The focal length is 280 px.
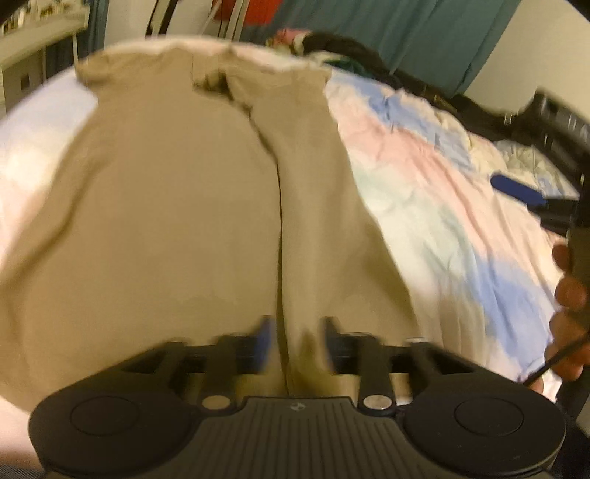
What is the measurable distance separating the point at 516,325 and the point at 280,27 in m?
1.85

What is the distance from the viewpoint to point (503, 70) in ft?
4.08

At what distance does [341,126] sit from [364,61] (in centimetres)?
118.4

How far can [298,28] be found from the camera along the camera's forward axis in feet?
4.21

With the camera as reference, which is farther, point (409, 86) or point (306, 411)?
point (409, 86)

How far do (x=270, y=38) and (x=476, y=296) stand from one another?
172.8cm

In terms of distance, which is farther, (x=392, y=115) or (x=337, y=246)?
(x=392, y=115)

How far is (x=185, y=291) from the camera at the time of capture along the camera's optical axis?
18.7 cm

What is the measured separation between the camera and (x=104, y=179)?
0.21 metres

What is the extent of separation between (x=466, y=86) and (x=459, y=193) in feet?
6.48

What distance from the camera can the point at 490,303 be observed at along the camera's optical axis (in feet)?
1.06

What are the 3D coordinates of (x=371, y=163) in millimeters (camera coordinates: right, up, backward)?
(103, 136, -376)

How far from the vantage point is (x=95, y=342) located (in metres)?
0.14

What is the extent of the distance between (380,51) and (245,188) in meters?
1.86

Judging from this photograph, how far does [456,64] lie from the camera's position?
144.1 cm

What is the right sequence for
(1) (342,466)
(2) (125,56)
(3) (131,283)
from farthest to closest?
(2) (125,56)
(3) (131,283)
(1) (342,466)

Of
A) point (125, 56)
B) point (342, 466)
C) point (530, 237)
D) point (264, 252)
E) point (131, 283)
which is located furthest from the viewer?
point (530, 237)

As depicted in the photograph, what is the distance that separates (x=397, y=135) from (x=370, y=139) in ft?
0.33

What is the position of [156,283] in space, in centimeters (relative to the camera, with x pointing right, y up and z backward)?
(-10.4, -1.9, -18.2)

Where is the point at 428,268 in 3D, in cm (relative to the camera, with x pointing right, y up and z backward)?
(15.1, -1.2, -30.1)

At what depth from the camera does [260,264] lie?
215 millimetres

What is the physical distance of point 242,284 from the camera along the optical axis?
20.3cm

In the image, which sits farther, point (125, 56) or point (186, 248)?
point (125, 56)
